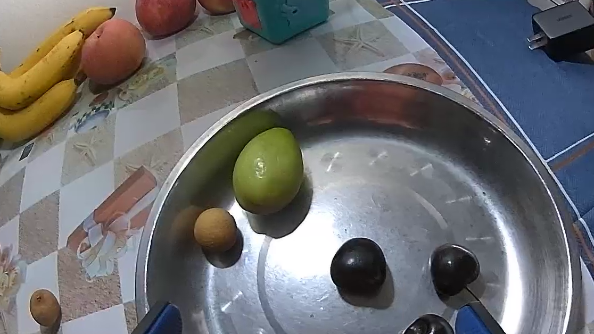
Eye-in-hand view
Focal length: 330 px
**Which half, top or bottom, does the shiny steel bowl at [411, 168] occupy after the frame is given a three-quarter turn clockwise?
A. top
B. bottom**
A

**Suppose someone pokes the shiny steel bowl at [411, 168] so it slides right in the picture; does it go away from the centre or toward the centre of the frame?
A. toward the centre
B. away from the centre**
B

